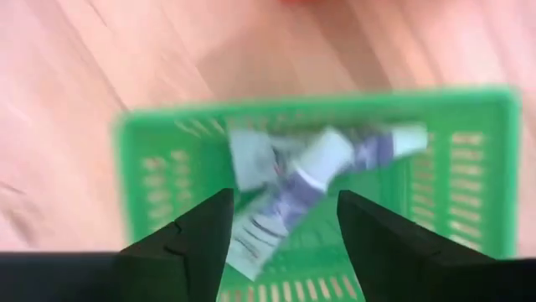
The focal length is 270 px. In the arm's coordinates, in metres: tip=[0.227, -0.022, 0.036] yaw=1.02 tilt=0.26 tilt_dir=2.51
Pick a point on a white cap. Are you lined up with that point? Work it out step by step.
White cap: at (327, 158)
Where the gripper would land: (289, 192)
Gap right in the image ~ 0.015 m
Gap up in the image ~ 0.015 m
Image right, in the arm's axes = (cos(yaw), sin(yaw)) = (cos(1.02), sin(1.02)) = (0.523, 0.852)
Image up, in the arm's axes = (-sin(yaw), cos(yaw)) = (-0.852, 0.523)
Move = gap right * image right + gap up * image up = 0.015 * (0.523, 0.852) + 0.015 * (-0.852, 0.523) = (-0.005, 0.021) m
Goal = tip + move = (0.227, -0.022) + (-0.005, 0.021) = (0.222, -0.001) m
Distance to move = sqrt((-0.005)**2 + 0.021**2) = 0.022 m
Lined up (within 0.02 m)? 0.022 >= 0.02, so no
